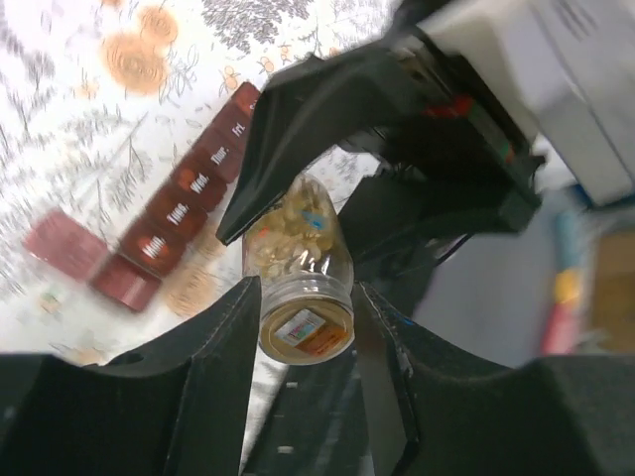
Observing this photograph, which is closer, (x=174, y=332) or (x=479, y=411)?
(x=479, y=411)

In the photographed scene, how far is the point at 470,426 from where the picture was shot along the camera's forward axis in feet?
0.171

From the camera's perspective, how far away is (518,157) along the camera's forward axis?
0.482 ft

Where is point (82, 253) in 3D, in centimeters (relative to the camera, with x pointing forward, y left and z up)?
(23.3, 13.7, -0.7)

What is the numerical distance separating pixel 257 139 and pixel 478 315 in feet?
1.459

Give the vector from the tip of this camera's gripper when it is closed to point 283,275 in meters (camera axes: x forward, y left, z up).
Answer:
(0.003, 0.009, 0.005)

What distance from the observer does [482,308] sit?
534 mm

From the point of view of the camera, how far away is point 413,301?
445 mm

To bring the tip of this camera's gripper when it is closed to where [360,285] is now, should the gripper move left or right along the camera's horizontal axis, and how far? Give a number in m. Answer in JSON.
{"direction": "right", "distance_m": 0.019}

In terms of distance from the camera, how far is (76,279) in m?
0.231

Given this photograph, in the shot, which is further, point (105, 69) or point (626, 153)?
point (105, 69)

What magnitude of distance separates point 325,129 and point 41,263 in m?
0.205

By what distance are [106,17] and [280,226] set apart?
0.762 ft

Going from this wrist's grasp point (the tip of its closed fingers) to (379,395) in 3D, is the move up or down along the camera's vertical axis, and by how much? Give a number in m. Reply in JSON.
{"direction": "down", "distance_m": 0.022}

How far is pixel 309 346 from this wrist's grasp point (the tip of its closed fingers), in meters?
0.024

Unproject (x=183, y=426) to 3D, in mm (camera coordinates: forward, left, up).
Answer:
(66, 22, -32)

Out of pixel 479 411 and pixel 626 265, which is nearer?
pixel 479 411

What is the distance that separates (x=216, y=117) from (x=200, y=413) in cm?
26.2

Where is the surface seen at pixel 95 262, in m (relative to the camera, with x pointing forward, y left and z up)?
(0.238, 0.132, -0.013)

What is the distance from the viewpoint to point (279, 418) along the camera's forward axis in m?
0.328

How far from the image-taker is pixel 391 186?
0.671 ft

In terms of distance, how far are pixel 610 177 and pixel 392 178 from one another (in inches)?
4.83

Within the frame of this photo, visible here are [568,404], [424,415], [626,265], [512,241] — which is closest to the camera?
[568,404]

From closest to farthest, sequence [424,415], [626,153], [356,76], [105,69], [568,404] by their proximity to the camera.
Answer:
[568,404], [424,415], [626,153], [356,76], [105,69]

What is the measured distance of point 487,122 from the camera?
134 mm

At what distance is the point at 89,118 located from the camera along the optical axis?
0.264 meters

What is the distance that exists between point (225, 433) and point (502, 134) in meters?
0.133
